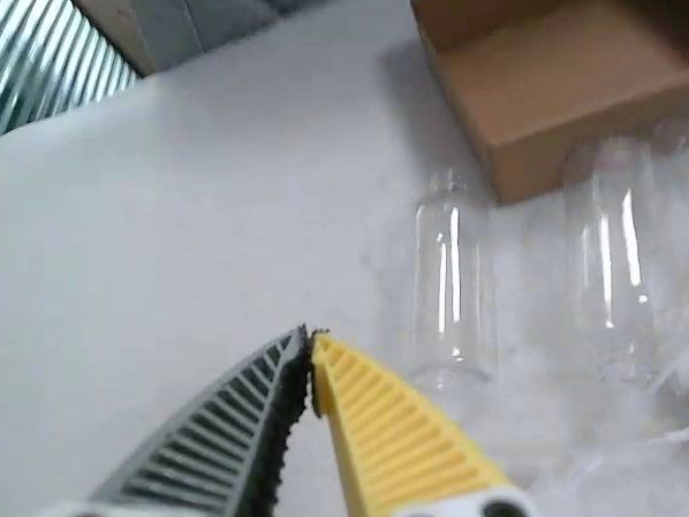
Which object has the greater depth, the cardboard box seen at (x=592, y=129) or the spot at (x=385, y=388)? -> cardboard box seen at (x=592, y=129)
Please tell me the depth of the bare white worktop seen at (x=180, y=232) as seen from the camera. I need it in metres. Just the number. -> 0.400
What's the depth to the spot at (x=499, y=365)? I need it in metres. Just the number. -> 0.247
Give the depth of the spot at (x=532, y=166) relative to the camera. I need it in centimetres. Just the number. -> 26.6
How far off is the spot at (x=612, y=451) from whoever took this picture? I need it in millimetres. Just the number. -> 211
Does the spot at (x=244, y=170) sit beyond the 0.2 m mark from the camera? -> yes
